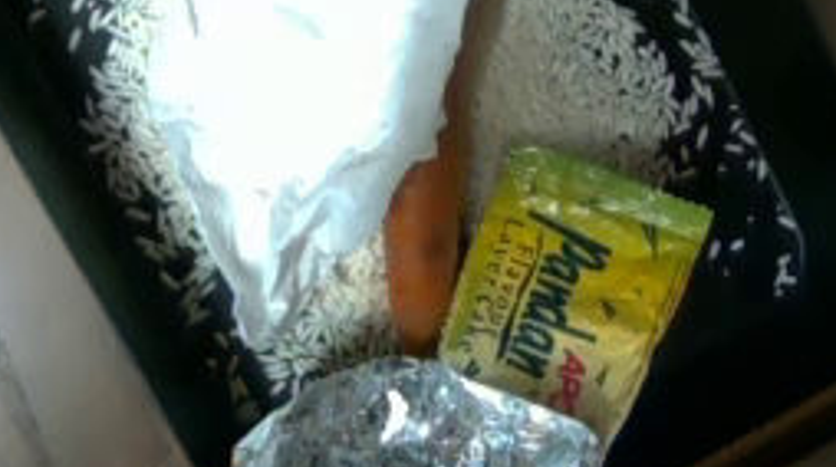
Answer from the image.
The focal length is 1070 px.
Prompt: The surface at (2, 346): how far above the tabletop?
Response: 0.000 meters

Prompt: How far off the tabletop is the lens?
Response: 0.291 meters

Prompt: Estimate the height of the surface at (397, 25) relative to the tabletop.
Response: 0.053 meters

